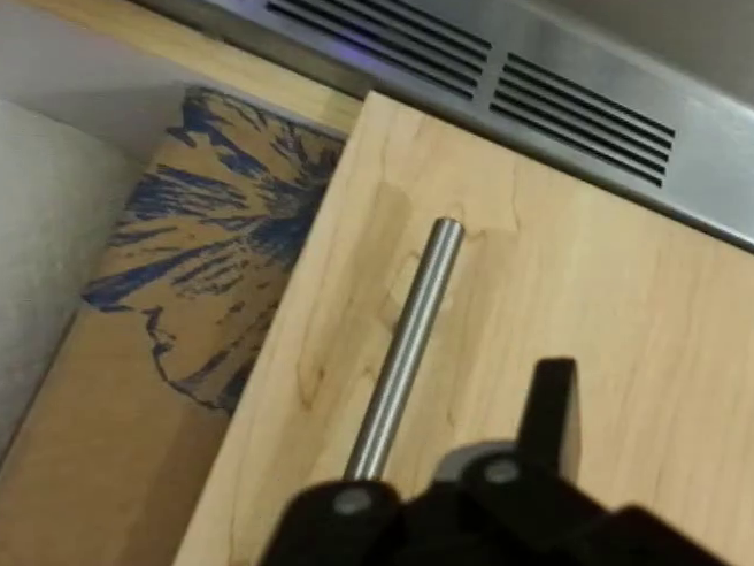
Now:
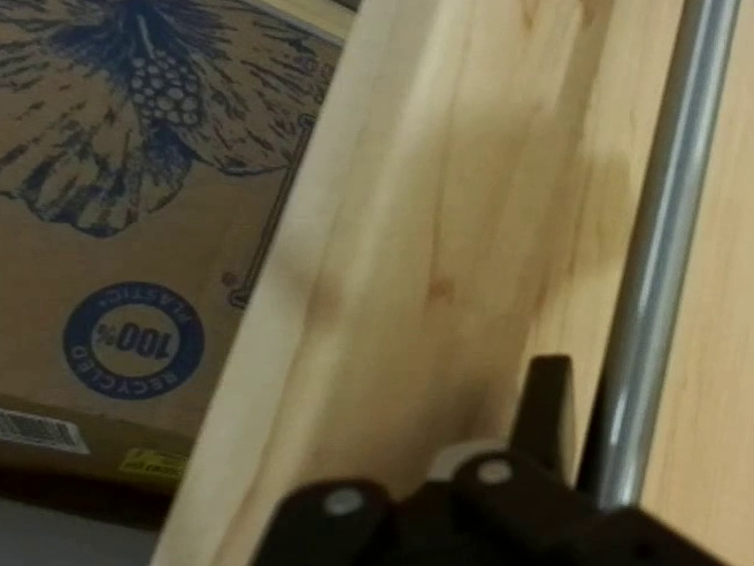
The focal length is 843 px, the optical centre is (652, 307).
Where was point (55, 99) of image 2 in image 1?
[254, 298]
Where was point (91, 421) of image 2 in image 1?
out of view
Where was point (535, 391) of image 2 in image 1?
on the gripper
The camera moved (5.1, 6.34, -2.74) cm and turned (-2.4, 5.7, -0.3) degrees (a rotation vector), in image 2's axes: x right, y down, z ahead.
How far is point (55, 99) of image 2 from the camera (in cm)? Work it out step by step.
Match in image 1: (254, 298)
Lens distortion: small
Without the rotation = (254, 298) rotated by (2.4, -5.7, 0.3) degrees = (145, 259)
Shift in y = 259 − 99 = 160 px
Pixels from centre = 259 − 307 = -48 px
Depth = (focal length × move down − pixels from centre × move ahead) / shift = (843 × 6.34 − (-48) × (-2.74)) / 160 = (5344.62 − 131.52) / 160 = 5213.1 / 160 = 32.6 cm
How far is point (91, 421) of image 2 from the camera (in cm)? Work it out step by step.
Match in image 1: out of view, so can't triangulate
Depth by eye ≈ 31.4 cm
